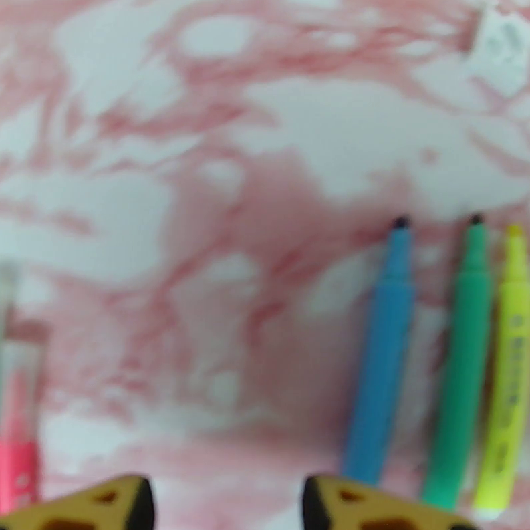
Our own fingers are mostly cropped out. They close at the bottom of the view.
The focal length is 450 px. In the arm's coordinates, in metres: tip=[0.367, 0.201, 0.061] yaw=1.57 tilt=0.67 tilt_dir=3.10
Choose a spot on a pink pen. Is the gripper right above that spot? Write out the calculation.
Pink pen: pixel (17, 448)
Where the gripper would land: (230, 452)
Offset right in the image ≈ -0.076 m
Offset up in the image ≈ 0.000 m
Image right, in the arm's axes = (cos(yaw), sin(yaw)) = (cos(1.57), sin(1.57)) = (0.001, 1.000)
Image up, in the arm's axes = (-sin(yaw), cos(yaw)) = (-1.000, 0.001)
Move = offset right × image right + offset up × image up = -0.076 × (0.001, 1.000) + 0.000 × (-1.000, 0.001) = (0.000, -0.076) m
Goal = tip + move = (0.367, 0.201) + (0.000, -0.076) = (0.367, 0.125) m
Length of the move = √(0.000² + (-0.076)²) = 0.076 m
Lined up (within 0.02 m)? 0.076 ≥ 0.02, so no
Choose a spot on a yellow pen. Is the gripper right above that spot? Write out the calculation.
Yellow pen: pixel (515, 331)
Where the gripper would land: (230, 452)
Offset right in the image ≈ 0.109 m
Offset up in the image ≈ 0.038 m
Image right, in the arm's axes = (cos(yaw), sin(yaw)) = (cos(1.57), sin(1.57)) = (0.001, 1.000)
Image up, in the arm's axes = (-sin(yaw), cos(yaw)) = (-1.000, 0.001)
Move = offset right × image right + offset up × image up = 0.109 × (0.001, 1.000) + 0.038 × (-1.000, 0.001) = (-0.038, 0.109) m
Goal = tip + move = (0.367, 0.201) + (-0.038, 0.109) = (0.329, 0.310) m
Length of the move = √((-0.038)² + 0.109²) = 0.115 m
Lined up (within 0.02 m)? 0.115 ≥ 0.02, so no
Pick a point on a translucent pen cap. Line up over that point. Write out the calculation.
Translucent pen cap: pixel (19, 357)
Where the gripper would land: (230, 452)
Offset right in the image ≈ -0.078 m
Offset up in the image ≈ 0.033 m
Image right, in the arm's axes = (cos(yaw), sin(yaw)) = (cos(1.57), sin(1.57)) = (0.001, 1.000)
Image up, in the arm's axes = (-sin(yaw), cos(yaw)) = (-1.000, 0.001)
Move = offset right × image right + offset up × image up = -0.078 × (0.001, 1.000) + 0.033 × (-1.000, 0.001) = (-0.033, -0.078) m
Goal = tip + move = (0.367, 0.201) + (-0.033, -0.078) = (0.334, 0.123) m
Length of the move = √((-0.033)² + (-0.078)²) = 0.085 m
Lined up already (within 0.02 m)? 0.085 ≥ 0.02, so no
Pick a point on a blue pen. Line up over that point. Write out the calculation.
Blue pen: pixel (370, 436)
Where the gripper would land: (230, 452)
Offset right in the image ≈ 0.048 m
Offset up in the image ≈ 0.006 m
Image right, in the arm's axes = (cos(yaw), sin(yaw)) = (cos(1.57), sin(1.57)) = (0.001, 1.000)
Image up, in the arm's axes = (-sin(yaw), cos(yaw)) = (-1.000, 0.001)
Move = offset right × image right + offset up × image up = 0.048 × (0.001, 1.000) + 0.006 × (-1.000, 0.001) = (-0.006, 0.048) m
Goal = tip + move = (0.367, 0.201) + (-0.006, 0.048) = (0.361, 0.249) m
Length of the move = √((-0.006)² + 0.048²) = 0.048 m
Lined up already (within 0.02 m)? 0.048 ≥ 0.02, so no
